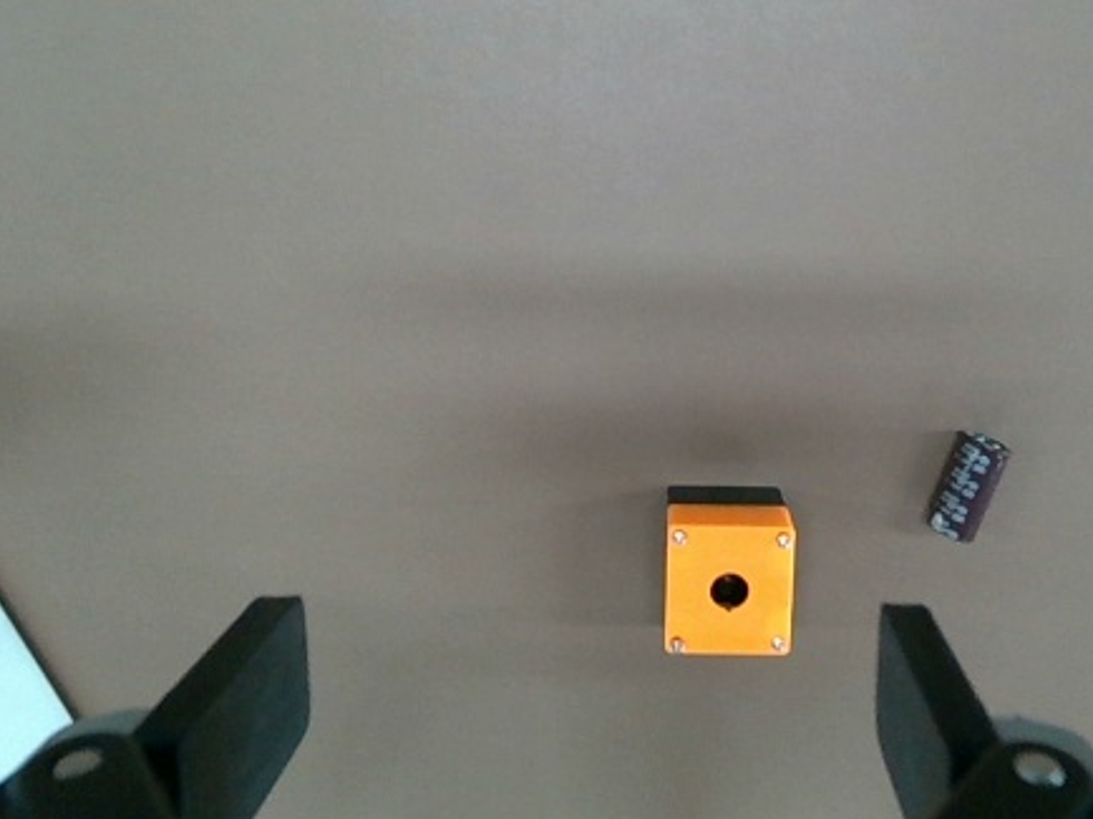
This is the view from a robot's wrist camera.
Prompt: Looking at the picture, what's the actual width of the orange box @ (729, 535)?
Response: A gripper closing on the orange box @ (729, 535) needs an opening of about 73 millimeters.

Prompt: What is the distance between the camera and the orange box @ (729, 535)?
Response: The camera is separated from the orange box @ (729, 535) by 549 millimeters.

